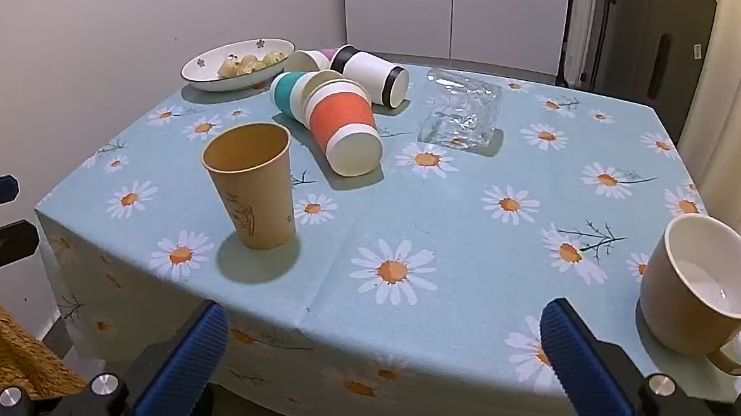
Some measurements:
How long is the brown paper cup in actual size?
10.2 cm
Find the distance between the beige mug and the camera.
23.4 cm
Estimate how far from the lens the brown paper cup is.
26.7 cm
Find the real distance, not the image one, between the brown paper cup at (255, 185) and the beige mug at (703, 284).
36.7 cm
